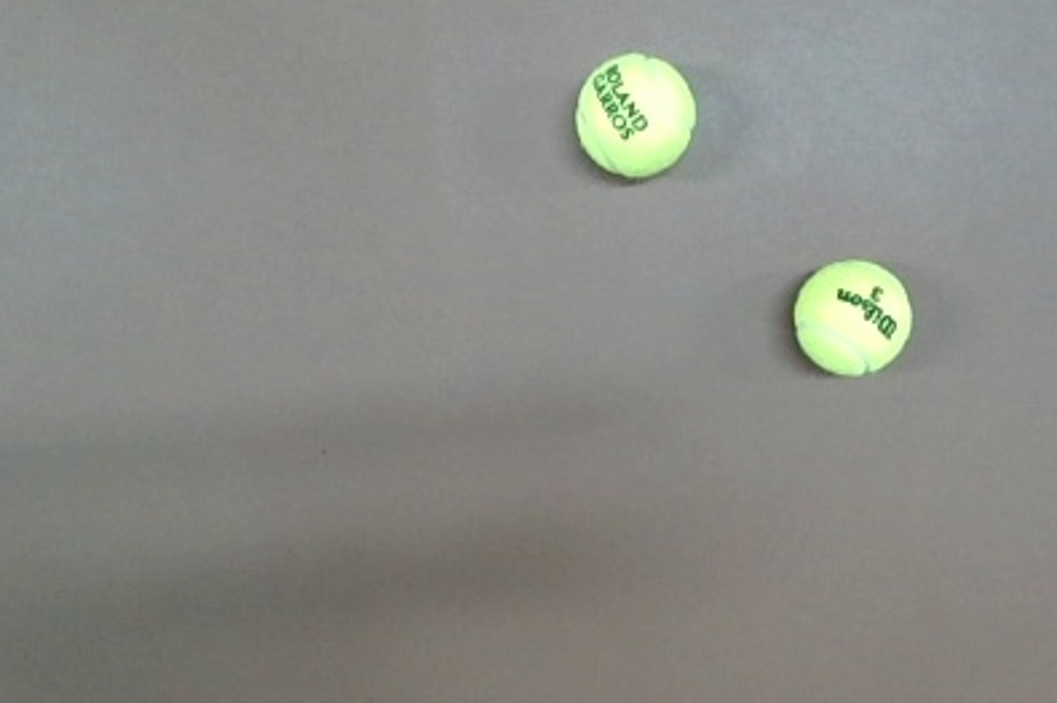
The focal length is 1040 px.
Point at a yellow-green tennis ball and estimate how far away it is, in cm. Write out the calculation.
Pixel: (635, 100)
Edges: (617, 171), (654, 59)
Apparent size = sqrt((654 - 617)^2 + (171 - 59)^2) = 118 px
Actual size ≈ 6.5 cm
Depth = focal length * actual size / apparent size = 1040 * 6.5 / 118 = 57.3 cm
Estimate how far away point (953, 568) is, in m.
0.670
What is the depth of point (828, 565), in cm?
66.9
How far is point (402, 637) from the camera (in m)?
0.676
